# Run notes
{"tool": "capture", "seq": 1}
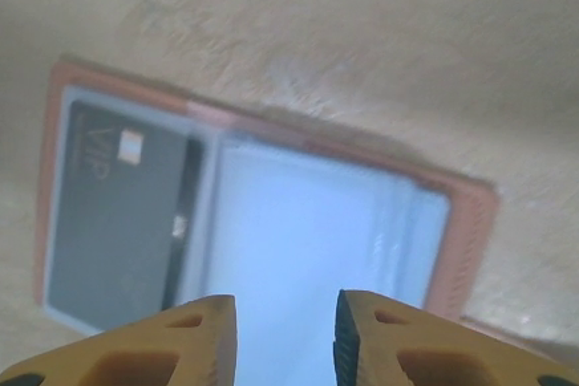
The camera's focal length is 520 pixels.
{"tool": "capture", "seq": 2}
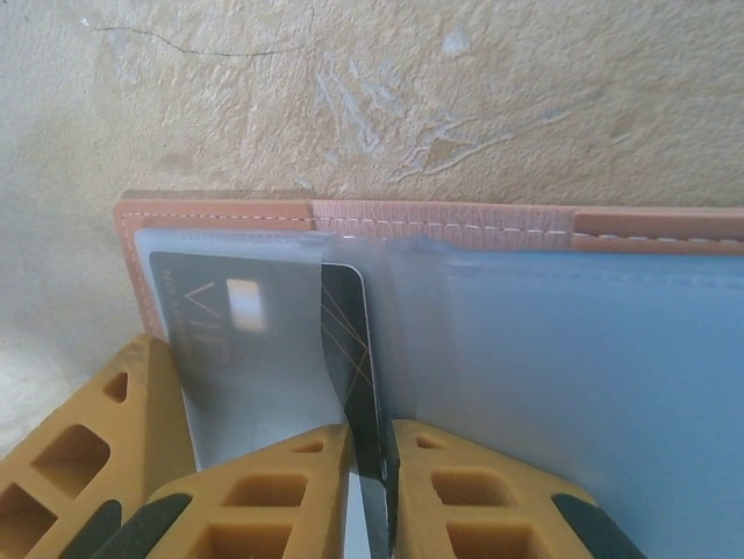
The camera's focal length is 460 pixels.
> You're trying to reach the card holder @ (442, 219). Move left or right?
right
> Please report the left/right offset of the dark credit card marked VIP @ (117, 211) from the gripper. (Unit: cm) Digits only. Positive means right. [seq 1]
-6.4
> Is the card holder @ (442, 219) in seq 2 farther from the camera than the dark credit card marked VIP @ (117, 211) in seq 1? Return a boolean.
false
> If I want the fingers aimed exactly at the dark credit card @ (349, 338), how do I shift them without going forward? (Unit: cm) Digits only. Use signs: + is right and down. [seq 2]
-0.4, -2.4
